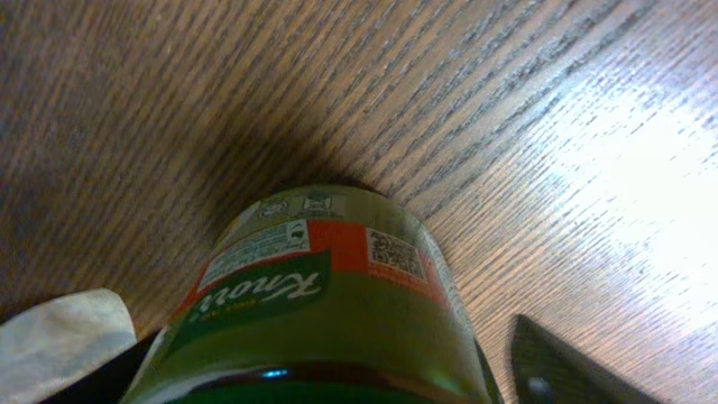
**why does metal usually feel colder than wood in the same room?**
metal conducts heat away from your hand faster than wood does.

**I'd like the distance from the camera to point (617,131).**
It's roughly 93 millimetres from the lens.

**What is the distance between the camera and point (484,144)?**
Roughly 95 millimetres.

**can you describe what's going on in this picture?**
a green container with a knorr label is seen up close on a brown wood-grain surface. there's a pale object at the left edge and a blurry dark shape at the lower right. bright light is glaring off the surface on the right side.

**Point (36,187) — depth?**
I'd estimate 97 millimetres.

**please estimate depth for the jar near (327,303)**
Roughly 55 millimetres.

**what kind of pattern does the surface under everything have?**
it has a wood grain pattern with dark streaks running diagonally.

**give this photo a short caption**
knorr container on a wooden surface

